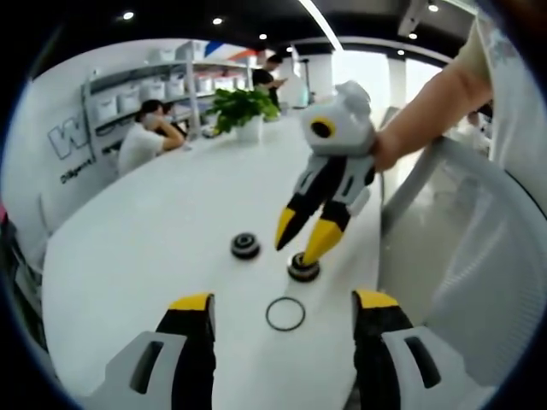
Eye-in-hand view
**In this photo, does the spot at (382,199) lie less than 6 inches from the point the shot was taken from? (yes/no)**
no

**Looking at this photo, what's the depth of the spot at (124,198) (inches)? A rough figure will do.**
19 inches

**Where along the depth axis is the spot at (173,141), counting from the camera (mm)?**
1008 millimeters

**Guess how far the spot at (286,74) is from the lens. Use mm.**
4164 millimeters

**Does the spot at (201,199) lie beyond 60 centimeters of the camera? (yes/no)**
no

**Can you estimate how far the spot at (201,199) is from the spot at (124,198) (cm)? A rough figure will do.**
40 centimeters

